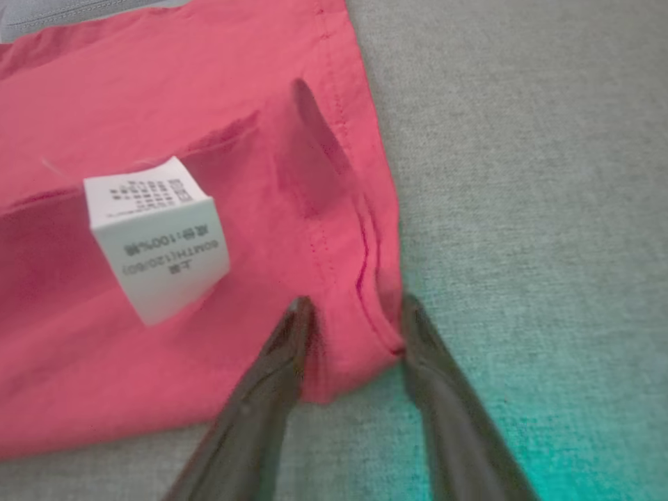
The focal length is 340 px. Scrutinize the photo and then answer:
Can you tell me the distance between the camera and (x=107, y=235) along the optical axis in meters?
0.080

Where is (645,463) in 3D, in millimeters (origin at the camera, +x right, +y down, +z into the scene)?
(74, 50, 71)

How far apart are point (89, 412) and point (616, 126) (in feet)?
0.655

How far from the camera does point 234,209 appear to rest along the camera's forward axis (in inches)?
4.95

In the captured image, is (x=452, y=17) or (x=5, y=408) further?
(x=452, y=17)

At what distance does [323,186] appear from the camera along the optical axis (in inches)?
4.77

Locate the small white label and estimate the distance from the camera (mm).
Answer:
(157, 237), 87 mm

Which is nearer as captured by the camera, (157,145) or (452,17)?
(157,145)

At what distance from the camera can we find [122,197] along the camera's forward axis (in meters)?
0.091

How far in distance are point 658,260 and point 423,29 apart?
144 millimetres

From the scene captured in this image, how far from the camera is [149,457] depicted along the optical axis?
0.300 ft

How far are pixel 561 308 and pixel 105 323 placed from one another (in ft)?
0.455

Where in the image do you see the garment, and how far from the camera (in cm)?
(348,348), 9.3 cm

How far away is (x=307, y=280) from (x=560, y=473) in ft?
0.273

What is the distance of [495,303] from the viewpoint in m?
0.094

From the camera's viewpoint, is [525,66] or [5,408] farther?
[525,66]

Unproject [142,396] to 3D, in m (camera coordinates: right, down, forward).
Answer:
(-0.056, 0.043, 0.098)

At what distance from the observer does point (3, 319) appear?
11.2cm

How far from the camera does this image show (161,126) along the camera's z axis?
0.159 m
